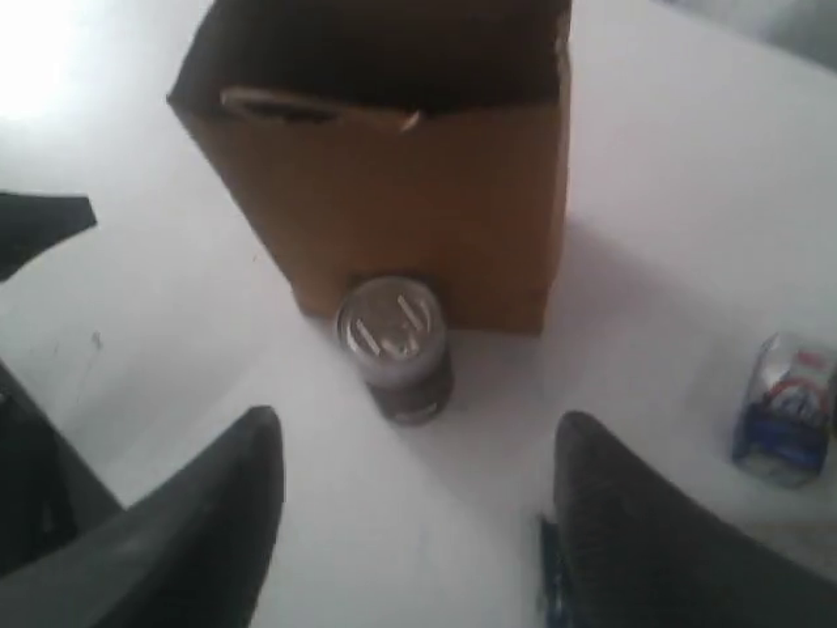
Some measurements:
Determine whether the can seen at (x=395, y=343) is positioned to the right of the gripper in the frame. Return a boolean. False
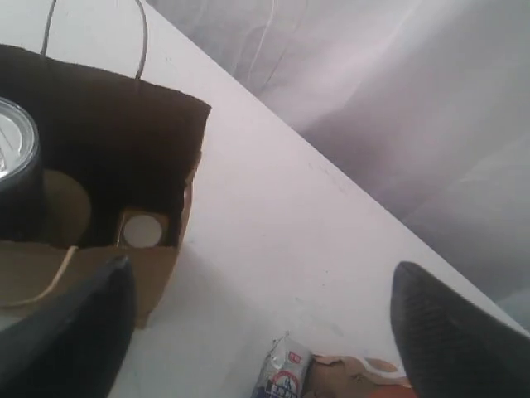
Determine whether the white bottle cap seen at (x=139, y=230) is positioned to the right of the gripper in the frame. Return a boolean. False
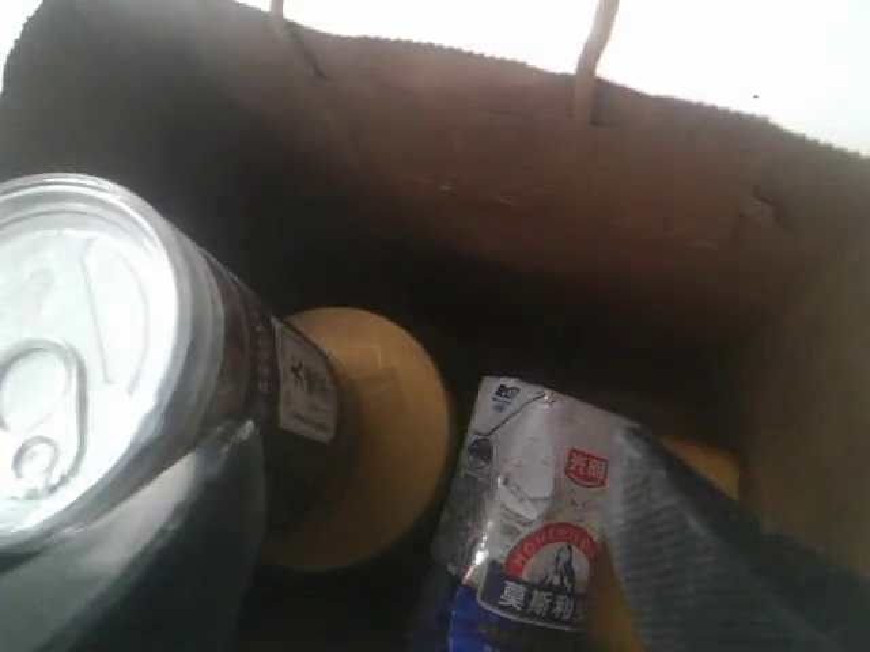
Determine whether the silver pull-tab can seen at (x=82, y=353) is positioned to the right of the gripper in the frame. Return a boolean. False
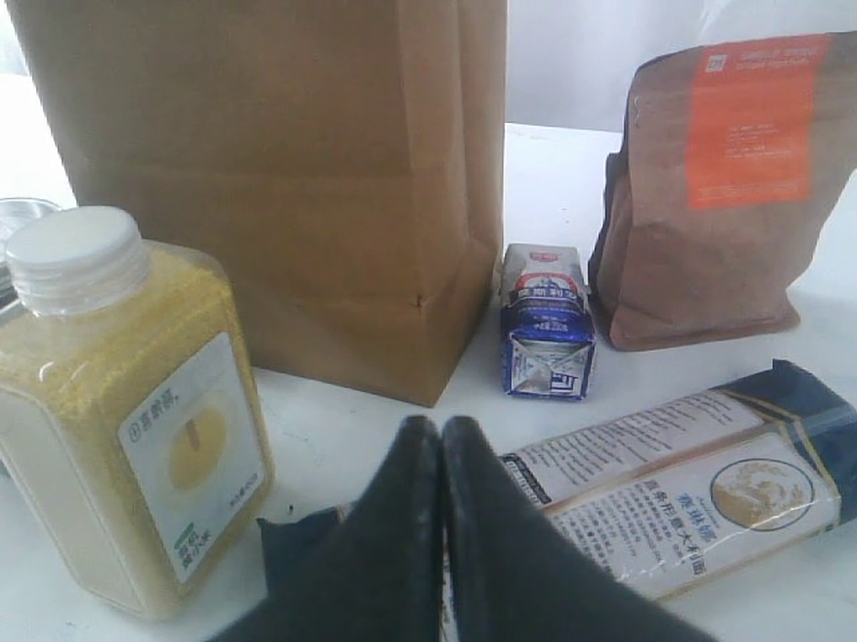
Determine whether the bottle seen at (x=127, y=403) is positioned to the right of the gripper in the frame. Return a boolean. False
